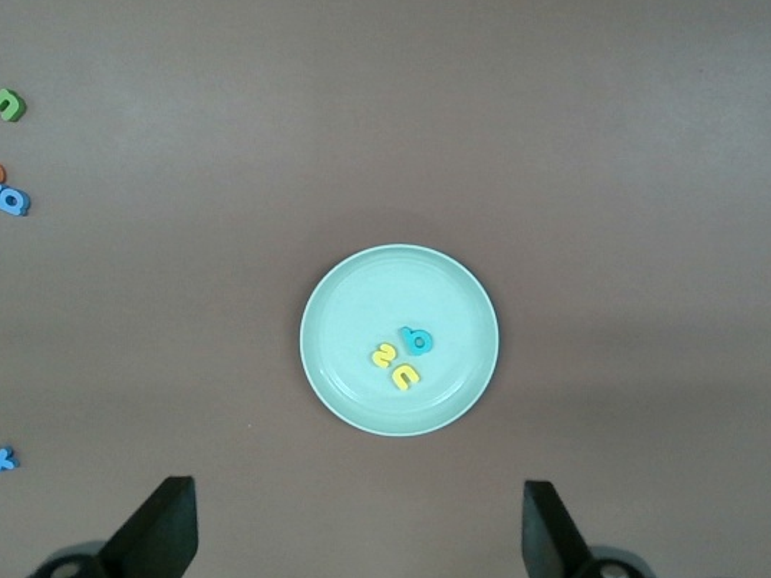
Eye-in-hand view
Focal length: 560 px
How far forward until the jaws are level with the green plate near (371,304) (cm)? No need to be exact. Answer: 41cm.
